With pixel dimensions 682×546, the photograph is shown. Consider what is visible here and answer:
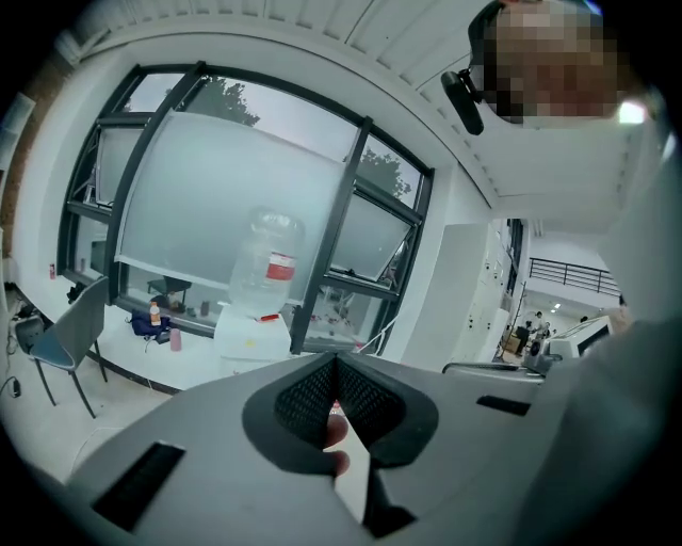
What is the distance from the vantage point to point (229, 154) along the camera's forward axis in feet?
2.890

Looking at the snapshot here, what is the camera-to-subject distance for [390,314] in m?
1.633

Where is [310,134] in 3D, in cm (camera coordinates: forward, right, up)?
(107.8, -23.0, 114.0)

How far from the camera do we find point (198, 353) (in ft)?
2.590

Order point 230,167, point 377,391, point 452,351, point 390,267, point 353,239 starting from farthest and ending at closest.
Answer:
point 390,267 > point 353,239 > point 452,351 > point 230,167 > point 377,391

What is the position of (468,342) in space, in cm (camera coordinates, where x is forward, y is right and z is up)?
(106.2, 107.4, -57.8)

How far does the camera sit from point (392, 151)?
4.593ft

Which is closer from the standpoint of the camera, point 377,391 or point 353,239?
point 377,391

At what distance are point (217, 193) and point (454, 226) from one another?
1923 mm

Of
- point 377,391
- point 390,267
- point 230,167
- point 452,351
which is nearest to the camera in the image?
point 377,391

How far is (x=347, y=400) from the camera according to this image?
0.080 meters

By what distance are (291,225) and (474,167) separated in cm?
226.8

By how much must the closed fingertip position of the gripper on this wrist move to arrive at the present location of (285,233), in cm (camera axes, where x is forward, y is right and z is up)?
(46.5, -20.7, 20.3)

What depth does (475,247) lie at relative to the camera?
3.400 ft

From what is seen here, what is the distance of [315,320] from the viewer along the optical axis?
1.475 metres

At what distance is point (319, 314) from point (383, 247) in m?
0.897

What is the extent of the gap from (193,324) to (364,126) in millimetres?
2227

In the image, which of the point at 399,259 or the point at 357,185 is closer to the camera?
the point at 357,185

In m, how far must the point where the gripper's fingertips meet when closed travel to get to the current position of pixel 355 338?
1.741

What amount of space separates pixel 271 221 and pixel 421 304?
1.385m

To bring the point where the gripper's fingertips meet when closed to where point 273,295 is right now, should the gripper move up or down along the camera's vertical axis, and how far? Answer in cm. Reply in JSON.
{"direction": "down", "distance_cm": 3.6}

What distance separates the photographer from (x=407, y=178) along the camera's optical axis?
1519mm

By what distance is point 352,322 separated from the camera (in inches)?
65.39

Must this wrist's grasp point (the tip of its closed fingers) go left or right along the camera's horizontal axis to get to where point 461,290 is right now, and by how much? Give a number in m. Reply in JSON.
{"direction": "right", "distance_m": 0.950}

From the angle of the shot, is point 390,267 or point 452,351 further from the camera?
point 390,267

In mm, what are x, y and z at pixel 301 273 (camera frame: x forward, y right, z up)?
(1236, -293, -3)

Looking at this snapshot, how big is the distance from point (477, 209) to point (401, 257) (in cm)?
129.2
